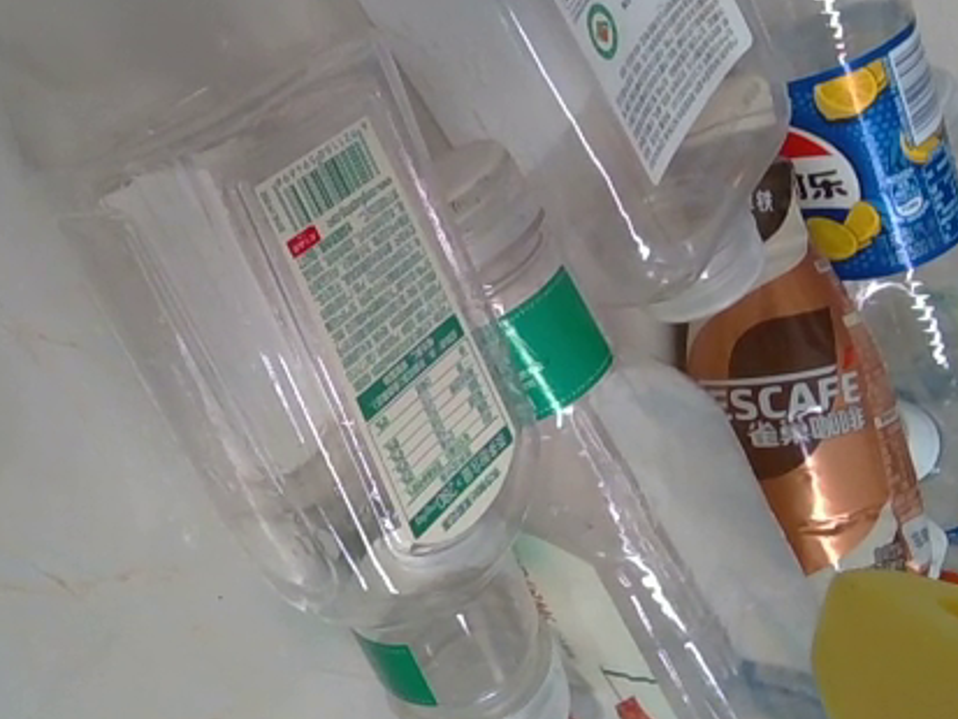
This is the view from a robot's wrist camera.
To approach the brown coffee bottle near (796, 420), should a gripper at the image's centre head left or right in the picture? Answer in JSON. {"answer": "right"}
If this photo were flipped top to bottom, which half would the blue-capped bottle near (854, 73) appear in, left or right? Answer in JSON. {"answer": "right"}
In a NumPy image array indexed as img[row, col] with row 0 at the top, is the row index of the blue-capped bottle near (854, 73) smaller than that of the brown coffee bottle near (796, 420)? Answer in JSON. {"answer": "yes"}
